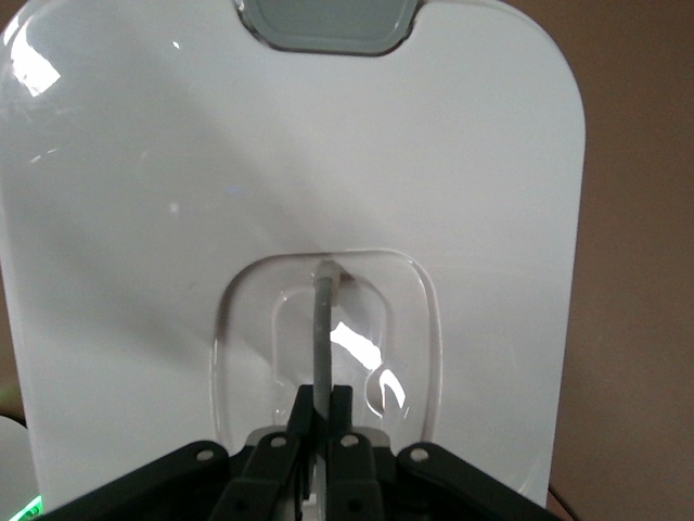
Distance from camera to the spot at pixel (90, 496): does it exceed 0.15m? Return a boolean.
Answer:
false
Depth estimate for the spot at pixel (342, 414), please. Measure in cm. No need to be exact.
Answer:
Estimated at 14cm.
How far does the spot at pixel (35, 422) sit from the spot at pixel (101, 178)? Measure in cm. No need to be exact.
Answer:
Around 10cm.
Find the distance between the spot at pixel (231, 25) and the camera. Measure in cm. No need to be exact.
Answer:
I'd say 14cm.
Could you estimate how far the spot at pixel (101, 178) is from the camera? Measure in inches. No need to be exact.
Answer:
Maybe 6in.
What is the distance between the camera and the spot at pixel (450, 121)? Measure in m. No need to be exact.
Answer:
Its depth is about 0.16m.
